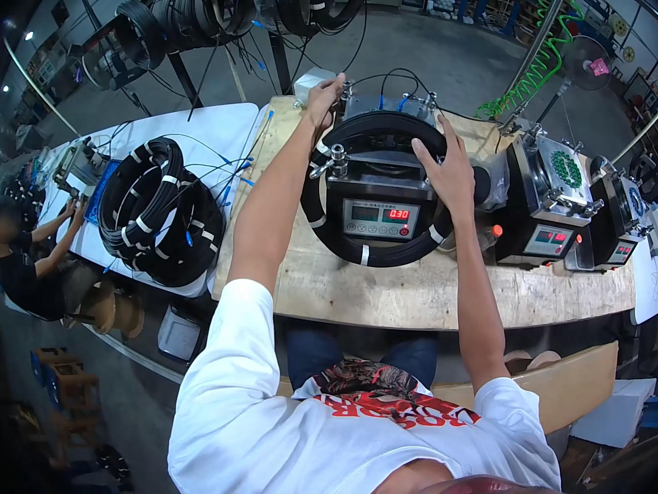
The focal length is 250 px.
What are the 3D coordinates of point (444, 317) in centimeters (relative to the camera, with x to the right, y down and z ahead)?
(28.9, 18.3, 57.4)

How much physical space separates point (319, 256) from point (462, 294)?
37.0 centimetres

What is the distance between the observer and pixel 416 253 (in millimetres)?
480

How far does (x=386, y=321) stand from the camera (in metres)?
0.58

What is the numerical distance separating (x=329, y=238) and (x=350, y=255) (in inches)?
2.13

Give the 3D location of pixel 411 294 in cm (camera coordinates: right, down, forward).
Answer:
(20.2, 12.0, 59.8)

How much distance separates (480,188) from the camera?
1.936 feet

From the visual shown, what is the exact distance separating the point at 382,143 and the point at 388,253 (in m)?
0.22

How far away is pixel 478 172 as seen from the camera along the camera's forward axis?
59.5 centimetres

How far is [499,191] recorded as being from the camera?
496 mm

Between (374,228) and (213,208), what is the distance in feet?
1.41

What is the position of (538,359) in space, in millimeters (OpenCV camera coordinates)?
(1051, 604, 861)

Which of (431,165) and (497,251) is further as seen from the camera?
(497,251)

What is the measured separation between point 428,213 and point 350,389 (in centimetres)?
40.2

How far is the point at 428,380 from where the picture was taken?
1.998 feet

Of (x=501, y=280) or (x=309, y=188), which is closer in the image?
(x=309, y=188)

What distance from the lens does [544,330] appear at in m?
1.12

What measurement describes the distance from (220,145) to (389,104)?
62.1 centimetres

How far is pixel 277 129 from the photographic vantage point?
30.42 inches

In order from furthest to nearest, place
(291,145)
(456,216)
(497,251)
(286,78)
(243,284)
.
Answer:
(286,78) → (497,251) → (291,145) → (456,216) → (243,284)

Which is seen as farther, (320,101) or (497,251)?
(497,251)

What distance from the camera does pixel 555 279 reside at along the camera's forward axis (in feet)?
1.83

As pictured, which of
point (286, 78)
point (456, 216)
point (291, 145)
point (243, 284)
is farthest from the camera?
point (286, 78)
